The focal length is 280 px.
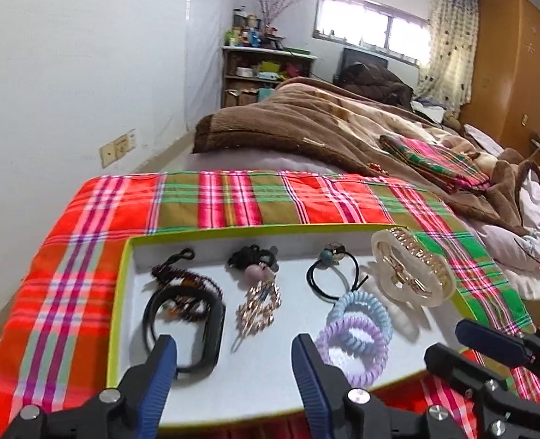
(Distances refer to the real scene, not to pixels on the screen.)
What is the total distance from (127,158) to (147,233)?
104.8 centimetres

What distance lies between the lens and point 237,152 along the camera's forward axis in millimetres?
494

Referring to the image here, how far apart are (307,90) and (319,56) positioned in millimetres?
1539

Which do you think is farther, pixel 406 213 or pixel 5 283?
pixel 5 283

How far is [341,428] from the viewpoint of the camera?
0.203 feet

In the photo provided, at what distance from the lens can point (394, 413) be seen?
66 millimetres

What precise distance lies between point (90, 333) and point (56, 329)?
3.2 centimetres

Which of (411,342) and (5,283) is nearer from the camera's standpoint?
(411,342)

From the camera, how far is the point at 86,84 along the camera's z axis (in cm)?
75.8

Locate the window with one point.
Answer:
(370,27)

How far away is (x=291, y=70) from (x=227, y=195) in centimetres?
212.2

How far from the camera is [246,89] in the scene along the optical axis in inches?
86.58

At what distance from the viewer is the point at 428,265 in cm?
20.8

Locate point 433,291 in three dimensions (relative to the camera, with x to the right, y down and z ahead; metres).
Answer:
(0.137, 0.052, 0.201)

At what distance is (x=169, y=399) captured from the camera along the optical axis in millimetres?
136

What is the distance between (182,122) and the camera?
160.8 centimetres

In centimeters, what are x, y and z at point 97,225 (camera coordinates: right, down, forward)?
(-18.0, 0.0, 26.0)

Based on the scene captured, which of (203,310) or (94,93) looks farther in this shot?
(94,93)
